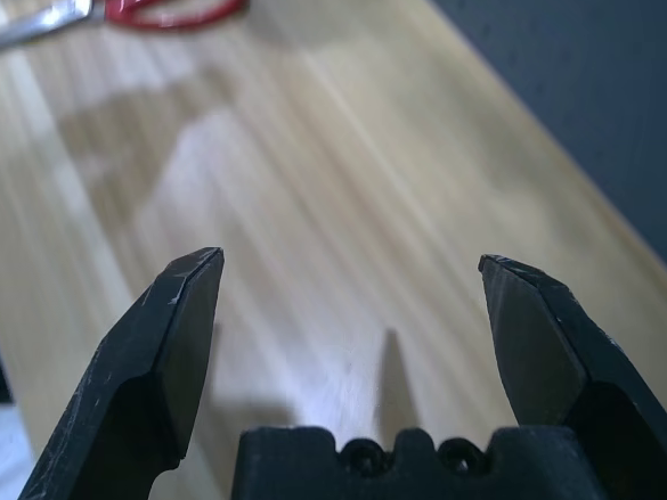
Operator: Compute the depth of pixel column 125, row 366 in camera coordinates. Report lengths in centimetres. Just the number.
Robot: 7.8
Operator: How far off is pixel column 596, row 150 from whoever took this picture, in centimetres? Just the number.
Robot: 23.7
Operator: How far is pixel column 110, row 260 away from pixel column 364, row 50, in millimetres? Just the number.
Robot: 185
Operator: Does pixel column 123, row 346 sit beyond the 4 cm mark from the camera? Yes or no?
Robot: Yes
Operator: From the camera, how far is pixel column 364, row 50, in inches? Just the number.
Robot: 10.6
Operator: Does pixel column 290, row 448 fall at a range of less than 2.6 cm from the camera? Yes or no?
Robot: No
